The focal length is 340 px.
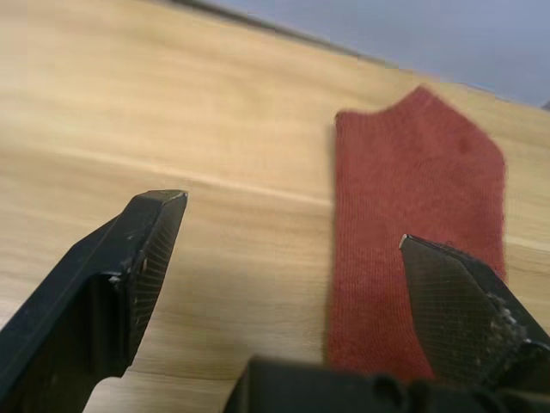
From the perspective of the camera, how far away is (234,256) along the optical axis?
0.140 m

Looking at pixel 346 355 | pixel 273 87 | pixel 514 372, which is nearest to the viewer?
pixel 514 372

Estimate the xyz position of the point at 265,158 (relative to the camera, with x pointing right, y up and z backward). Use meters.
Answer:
(-0.003, 0.023, -0.165)

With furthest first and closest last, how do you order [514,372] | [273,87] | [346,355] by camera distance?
[273,87]
[346,355]
[514,372]

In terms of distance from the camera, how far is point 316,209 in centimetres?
15.4

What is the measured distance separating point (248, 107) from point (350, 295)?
10.6cm

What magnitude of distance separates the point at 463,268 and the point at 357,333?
0.065 meters

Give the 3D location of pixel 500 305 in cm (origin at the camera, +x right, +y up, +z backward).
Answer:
(4.6, -2.0, -6.7)

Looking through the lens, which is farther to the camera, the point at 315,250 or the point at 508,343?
the point at 315,250

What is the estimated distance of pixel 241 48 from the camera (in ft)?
0.647

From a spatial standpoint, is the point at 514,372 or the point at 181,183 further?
the point at 181,183

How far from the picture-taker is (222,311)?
0.425 ft

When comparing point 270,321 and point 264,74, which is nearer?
point 270,321

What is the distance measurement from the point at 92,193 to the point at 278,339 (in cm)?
9.8

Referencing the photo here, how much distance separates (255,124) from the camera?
0.571 feet

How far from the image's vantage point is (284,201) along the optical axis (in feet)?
0.509

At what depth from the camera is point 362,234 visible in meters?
0.151

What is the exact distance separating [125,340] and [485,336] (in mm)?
72

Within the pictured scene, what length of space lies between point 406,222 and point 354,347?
0.061 m

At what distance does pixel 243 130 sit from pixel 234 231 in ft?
0.183

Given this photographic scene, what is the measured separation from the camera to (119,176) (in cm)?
15.0

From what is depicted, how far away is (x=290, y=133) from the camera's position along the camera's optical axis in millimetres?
174

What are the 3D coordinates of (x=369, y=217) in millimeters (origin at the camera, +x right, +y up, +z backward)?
(45, -5, -155)
